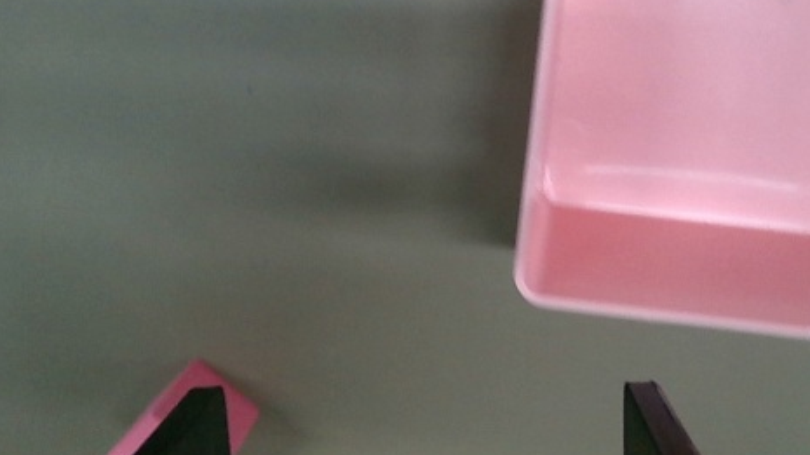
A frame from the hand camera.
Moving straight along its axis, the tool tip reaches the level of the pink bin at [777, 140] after 21.2 cm.
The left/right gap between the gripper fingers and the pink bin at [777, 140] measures 18.2 cm right.
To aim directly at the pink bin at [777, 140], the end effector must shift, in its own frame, up.
